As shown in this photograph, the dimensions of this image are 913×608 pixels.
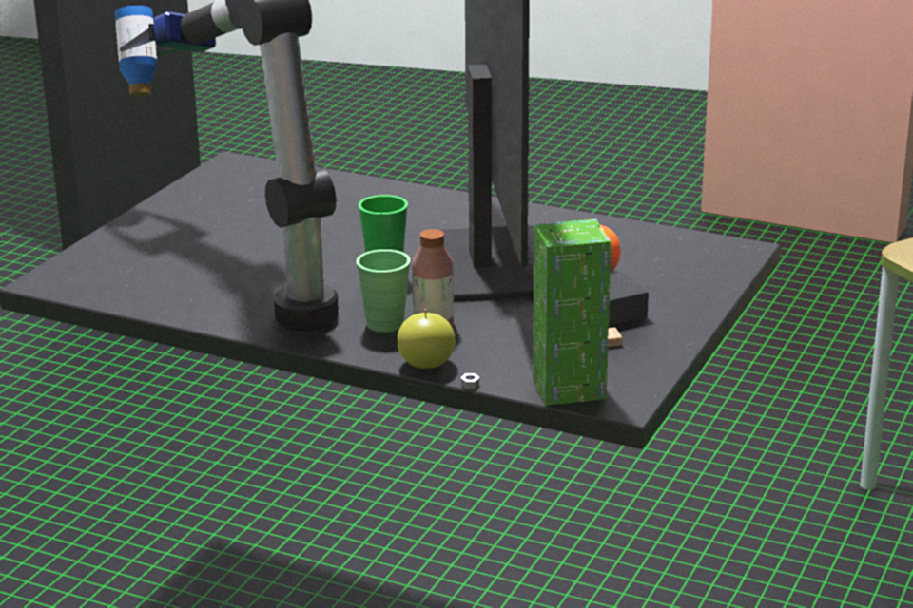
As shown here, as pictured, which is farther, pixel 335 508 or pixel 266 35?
pixel 335 508

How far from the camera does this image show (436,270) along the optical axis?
223.1cm

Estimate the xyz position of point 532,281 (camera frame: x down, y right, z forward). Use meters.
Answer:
(-0.030, 0.101, 2.382)

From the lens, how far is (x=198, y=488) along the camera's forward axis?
3.195 m

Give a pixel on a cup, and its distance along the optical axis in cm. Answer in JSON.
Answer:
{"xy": [383, 222], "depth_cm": 236.5}

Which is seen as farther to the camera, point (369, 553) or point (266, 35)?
point (369, 553)

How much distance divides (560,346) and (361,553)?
3.439 feet

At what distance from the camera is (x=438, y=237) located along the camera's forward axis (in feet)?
7.311

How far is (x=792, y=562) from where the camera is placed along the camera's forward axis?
2.965 meters

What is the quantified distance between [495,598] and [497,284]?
2.342 feet

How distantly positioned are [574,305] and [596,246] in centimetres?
7.6

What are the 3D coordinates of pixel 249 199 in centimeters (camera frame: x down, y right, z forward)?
(-15.7, -31.1, 267.7)

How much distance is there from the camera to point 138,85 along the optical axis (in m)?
2.566

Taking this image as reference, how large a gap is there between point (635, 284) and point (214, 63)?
3318mm

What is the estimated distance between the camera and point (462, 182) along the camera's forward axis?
177.39 inches

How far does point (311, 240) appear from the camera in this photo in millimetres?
2243

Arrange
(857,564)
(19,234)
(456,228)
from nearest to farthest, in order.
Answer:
(456,228)
(857,564)
(19,234)

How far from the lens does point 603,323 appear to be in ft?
6.766
